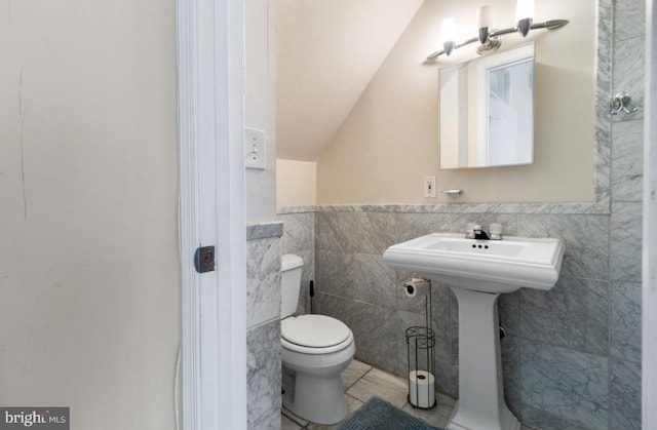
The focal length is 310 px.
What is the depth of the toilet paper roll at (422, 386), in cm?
163.6
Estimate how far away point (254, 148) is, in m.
0.916
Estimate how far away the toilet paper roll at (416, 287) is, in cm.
162.7
